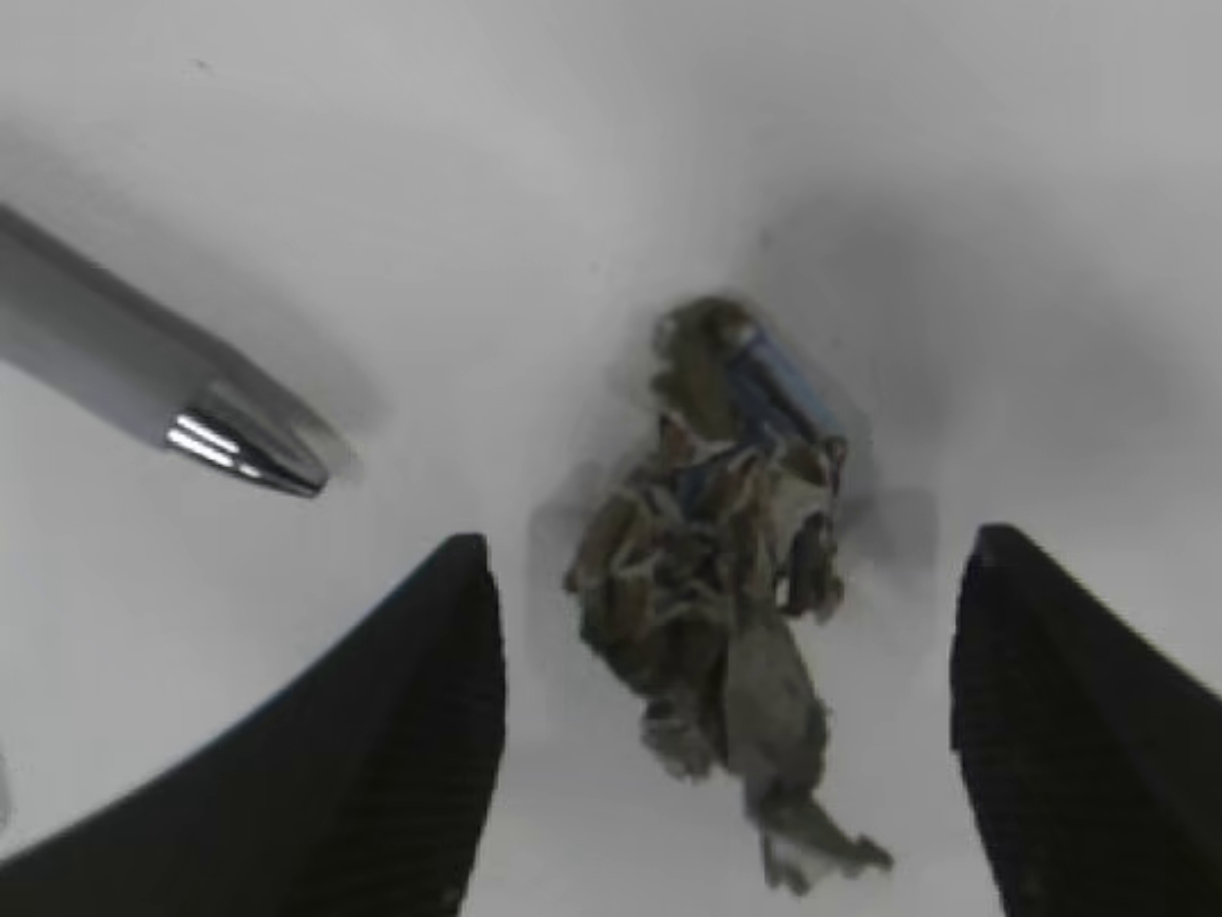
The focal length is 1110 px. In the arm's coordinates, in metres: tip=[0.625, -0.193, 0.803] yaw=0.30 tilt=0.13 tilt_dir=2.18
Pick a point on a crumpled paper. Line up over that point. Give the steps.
Crumpled paper: pixel (683, 599)
Spot straight below the gripper: (721, 562)
Error right in the image ≈ -0.003 m
Error up in the image ≈ 0.003 m
Image right, in the arm's axes = (cos(yaw), sin(yaw)) = (cos(0.30), sin(0.30)) = (0.955, 0.296)
Image up, in the arm's axes = (-sin(yaw), cos(yaw)) = (-0.296, 0.955)
Move = error right * image right + error up * image up = -0.003 * (0.955, 0.296) + 0.003 * (-0.296, 0.955) = (-0.004, 0.002) m
Goal = tip + move = (0.625, -0.193) + (-0.004, 0.002) = (0.621, -0.191) m
Distance to move = sqrt((-0.004)^2 + 0.002^2) = 0.004 m
Lined up to begin with (within 0.02 m)? 0.004 < 0.02, so yes
